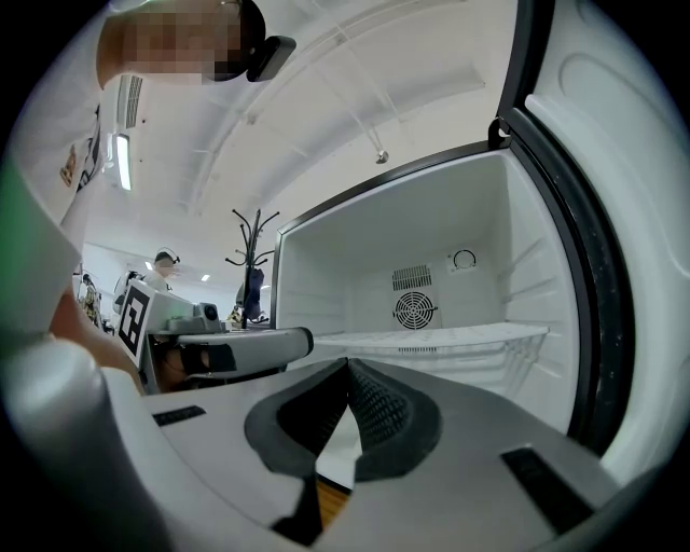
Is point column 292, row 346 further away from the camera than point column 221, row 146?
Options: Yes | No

No

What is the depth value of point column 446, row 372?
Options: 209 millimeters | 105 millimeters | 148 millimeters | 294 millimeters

294 millimeters

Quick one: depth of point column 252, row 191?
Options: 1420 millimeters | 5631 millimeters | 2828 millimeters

2828 millimeters

